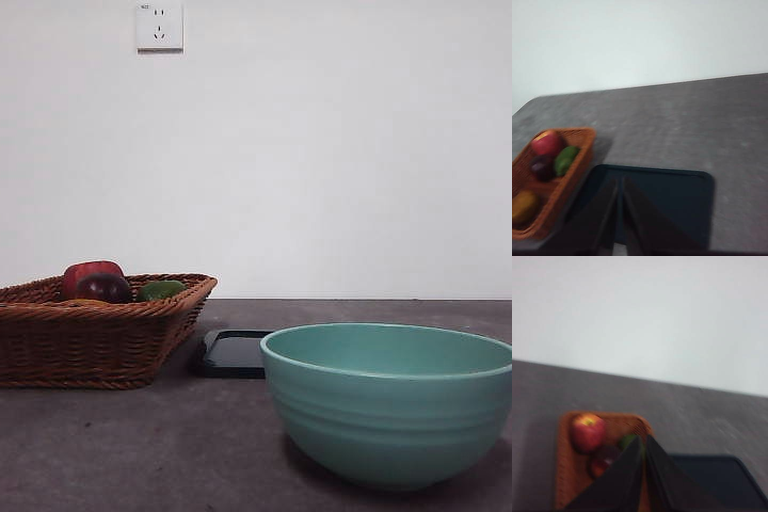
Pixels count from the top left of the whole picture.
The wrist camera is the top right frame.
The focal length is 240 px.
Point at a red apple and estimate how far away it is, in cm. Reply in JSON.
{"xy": [547, 143], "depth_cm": 59.3}
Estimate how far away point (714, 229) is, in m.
0.38
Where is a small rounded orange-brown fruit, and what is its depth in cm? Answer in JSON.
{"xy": [521, 207], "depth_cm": 47.8}
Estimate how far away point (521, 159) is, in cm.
59.9
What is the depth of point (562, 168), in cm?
53.5
